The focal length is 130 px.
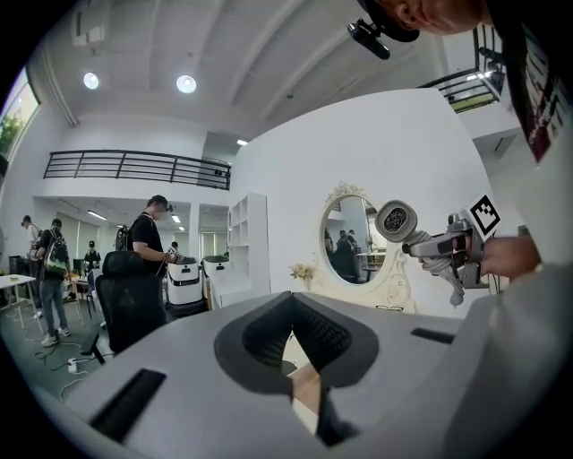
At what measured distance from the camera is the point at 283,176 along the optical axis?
1432 millimetres

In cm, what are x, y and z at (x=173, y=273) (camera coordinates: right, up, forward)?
(-195.5, -80.2, 183.6)

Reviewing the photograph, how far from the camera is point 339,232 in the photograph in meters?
0.872

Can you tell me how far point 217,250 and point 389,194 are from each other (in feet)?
18.811

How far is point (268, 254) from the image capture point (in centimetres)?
158.6

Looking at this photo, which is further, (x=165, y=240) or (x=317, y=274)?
(x=165, y=240)

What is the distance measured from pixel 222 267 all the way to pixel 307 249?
1.964m

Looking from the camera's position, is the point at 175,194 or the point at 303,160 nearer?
the point at 303,160

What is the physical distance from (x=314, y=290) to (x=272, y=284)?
26.34 inches

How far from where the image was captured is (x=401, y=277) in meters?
0.539

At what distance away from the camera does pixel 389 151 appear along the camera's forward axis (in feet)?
2.034

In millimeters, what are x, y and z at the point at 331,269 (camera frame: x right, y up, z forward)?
(311, -298, 901)

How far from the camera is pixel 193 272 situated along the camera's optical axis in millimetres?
2087

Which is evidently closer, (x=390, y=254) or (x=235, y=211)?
(x=390, y=254)

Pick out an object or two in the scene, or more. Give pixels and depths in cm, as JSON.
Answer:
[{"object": "dryer", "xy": [397, 220], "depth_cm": 18.4}]

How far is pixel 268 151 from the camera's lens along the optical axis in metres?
1.769

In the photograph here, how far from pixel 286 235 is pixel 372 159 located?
0.957m

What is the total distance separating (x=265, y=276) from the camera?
59.81 inches
